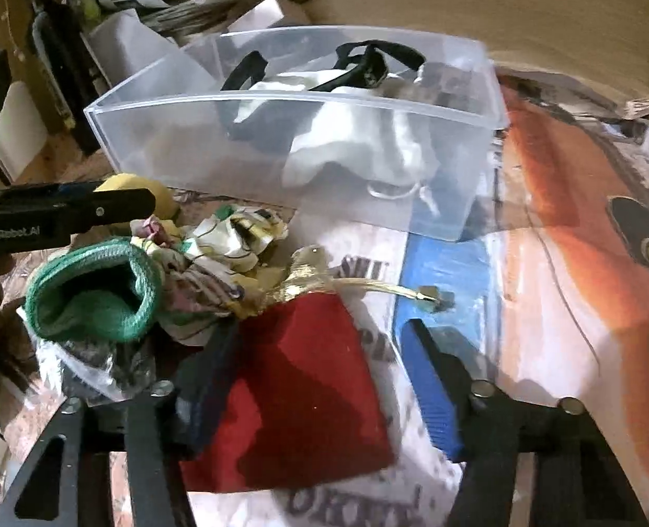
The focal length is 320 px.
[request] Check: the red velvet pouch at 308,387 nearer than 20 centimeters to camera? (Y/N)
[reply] Y.
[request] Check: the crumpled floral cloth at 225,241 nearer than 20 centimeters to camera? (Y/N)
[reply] Y.
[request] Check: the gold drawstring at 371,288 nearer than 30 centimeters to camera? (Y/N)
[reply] Y.
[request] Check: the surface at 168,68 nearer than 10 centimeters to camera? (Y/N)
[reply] N.
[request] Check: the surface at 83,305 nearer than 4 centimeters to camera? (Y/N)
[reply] N.
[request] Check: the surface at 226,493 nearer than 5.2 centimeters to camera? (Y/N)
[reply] N.
